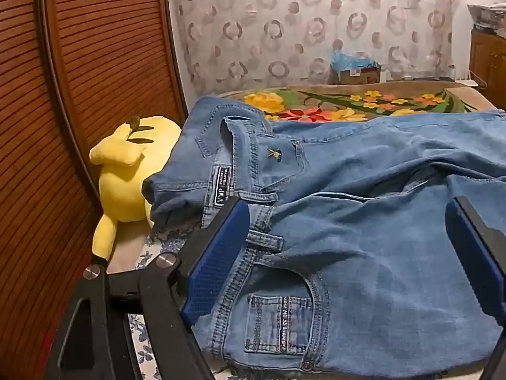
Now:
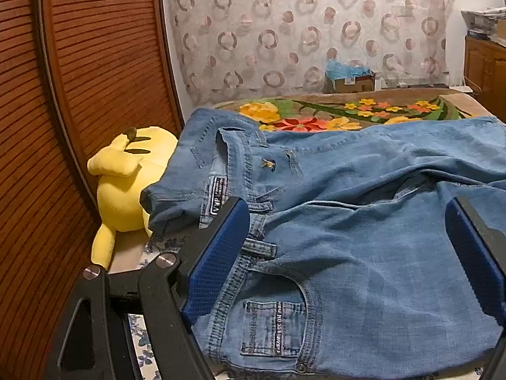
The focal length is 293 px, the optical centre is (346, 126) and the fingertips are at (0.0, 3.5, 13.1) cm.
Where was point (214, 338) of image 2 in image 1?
[218, 334]
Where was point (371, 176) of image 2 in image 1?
[379, 168]
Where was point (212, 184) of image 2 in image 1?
[217, 174]
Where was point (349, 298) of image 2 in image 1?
[357, 293]
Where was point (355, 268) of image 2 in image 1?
[364, 262]
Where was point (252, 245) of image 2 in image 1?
[258, 238]
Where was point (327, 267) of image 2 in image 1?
[335, 261]
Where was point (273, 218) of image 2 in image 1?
[280, 210]
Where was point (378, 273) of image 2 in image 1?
[387, 268]
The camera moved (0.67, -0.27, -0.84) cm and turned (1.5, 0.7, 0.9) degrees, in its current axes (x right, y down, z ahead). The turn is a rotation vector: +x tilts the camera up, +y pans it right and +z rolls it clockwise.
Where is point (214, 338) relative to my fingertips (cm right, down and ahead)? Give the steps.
Match in image 1: (218, 334)
Lens distortion: too large to triangulate
Depth by eye ≈ 17.2 cm
Right of the camera ≈ -10.6 cm
Down from the camera ≈ 17.1 cm
From the fingertips = (right, down, depth) - fingertips = (-10.6, 17.1, 17.2) - (0.0, 3.5, 13.1) = (-10.6, 13.6, 4.1) cm
Between the fingers? no
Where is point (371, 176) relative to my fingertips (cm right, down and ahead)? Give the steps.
Match in image 1: (379, 168)
Lens distortion: small
Without the rotation = (379, 168) rotated by (-1.5, -0.7, -0.9) degrees = (376, 175)
Disparity in x = 376 - 371 = 5 px, too small to triangulate
Depth by eye ≈ 38.2 cm
Right of the camera = (x - centre x) * depth / focal length = (371 - 346) * 38.2 / 293 = 3.3 cm
Down from the camera = (y - centre y) * depth / focal length = (176 - 126) * 38.2 / 293 = 6.5 cm
From the fingertips = (right, down, depth) - fingertips = (3.3, 6.5, 38.2) - (0.0, 3.5, 13.1) = (3.3, 3.0, 25.1) cm
Between the fingers? no
